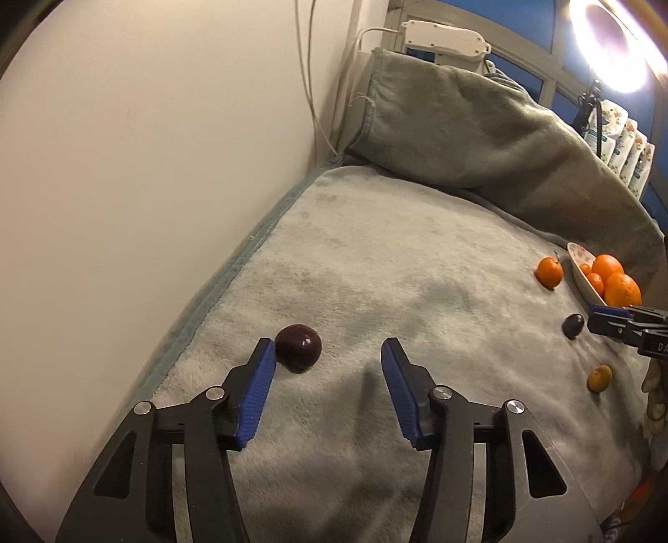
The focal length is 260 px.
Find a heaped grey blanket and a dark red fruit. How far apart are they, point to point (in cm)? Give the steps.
Heaped grey blanket: at (446, 127), depth ≈ 28.2 cm
Dark red fruit: at (297, 342), depth ≈ 11.3 cm
Difference across the image ≈ 29.4 cm
Depth difference = 28.2 - 11.3 = 16.9 cm
Straight-line distance = √(difference across the image² + depth difference²) = √(29.4² + 16.9²) = 33.9 cm
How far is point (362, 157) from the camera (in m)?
0.32
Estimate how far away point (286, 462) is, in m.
0.08
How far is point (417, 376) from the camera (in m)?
0.08
